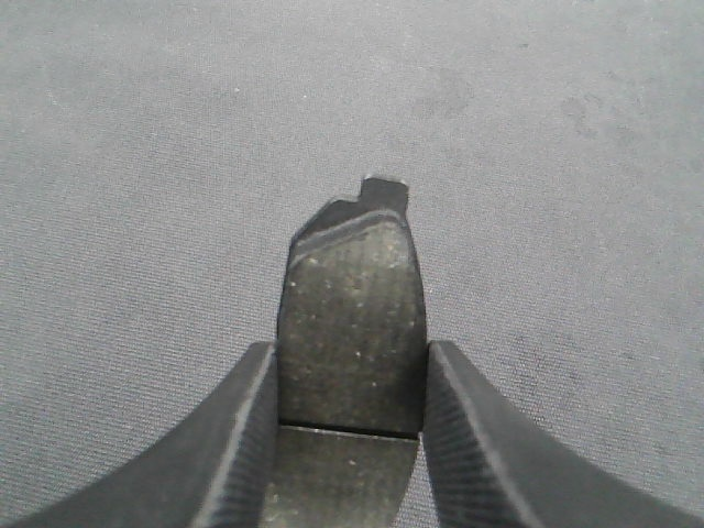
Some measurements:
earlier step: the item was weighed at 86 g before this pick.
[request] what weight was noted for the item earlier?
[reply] 86 g
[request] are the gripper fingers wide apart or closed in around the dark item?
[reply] they're closed in around it, with one finger on each side.
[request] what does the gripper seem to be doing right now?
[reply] it seems to be gripping or lining up on a dark item lying on a grey surface.
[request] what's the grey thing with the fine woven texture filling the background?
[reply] it looks like a flat fabric-like surface that the dark item is resting on or held above.
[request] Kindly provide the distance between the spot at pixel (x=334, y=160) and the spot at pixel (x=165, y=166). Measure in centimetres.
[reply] 12.4 centimeters
